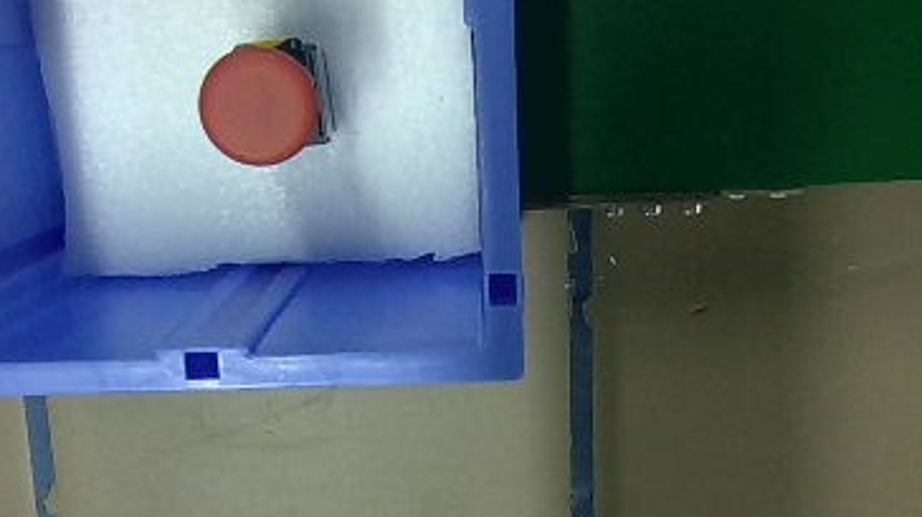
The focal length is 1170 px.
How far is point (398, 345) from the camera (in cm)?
37.2
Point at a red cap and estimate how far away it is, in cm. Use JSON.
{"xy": [257, 100], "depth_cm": 37.6}
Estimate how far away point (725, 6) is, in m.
0.41
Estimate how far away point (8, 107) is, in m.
0.43
